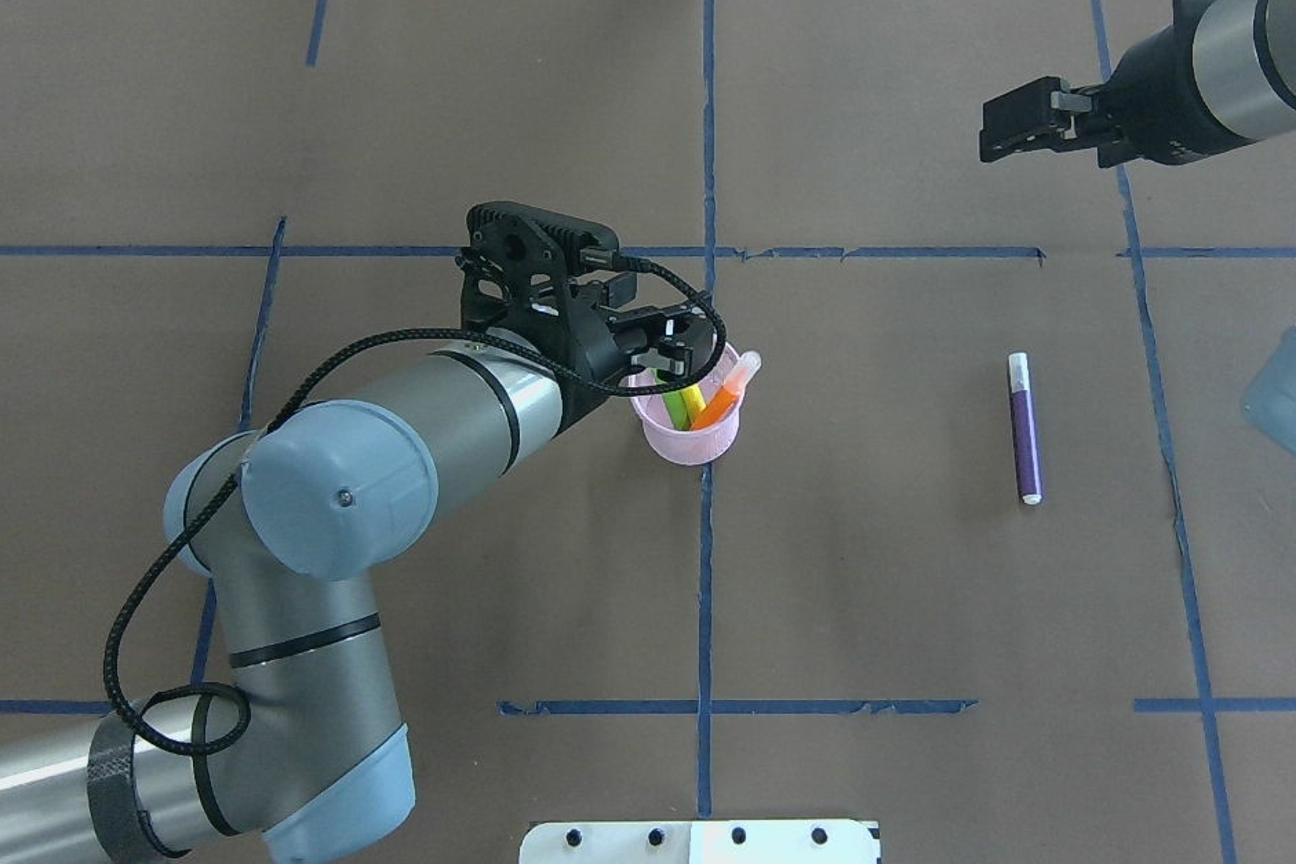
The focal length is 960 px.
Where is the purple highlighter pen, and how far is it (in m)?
(1027, 440), 0.828 m
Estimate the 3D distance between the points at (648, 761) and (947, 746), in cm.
23.2
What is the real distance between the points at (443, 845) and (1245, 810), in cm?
60.8
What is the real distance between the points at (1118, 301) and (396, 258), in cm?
66.9
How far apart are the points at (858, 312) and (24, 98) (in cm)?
83.8
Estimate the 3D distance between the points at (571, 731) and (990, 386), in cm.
45.5
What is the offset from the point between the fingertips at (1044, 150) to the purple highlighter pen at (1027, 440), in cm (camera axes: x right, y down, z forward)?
4.3, 20.9, 17.5
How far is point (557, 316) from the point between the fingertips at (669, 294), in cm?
18.1
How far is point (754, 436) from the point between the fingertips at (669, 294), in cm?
18.7
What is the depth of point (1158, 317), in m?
0.879
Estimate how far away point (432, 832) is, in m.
0.724
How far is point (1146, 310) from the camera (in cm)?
88.2
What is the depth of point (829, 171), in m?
0.932
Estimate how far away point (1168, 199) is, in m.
0.928
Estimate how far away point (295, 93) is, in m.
0.954
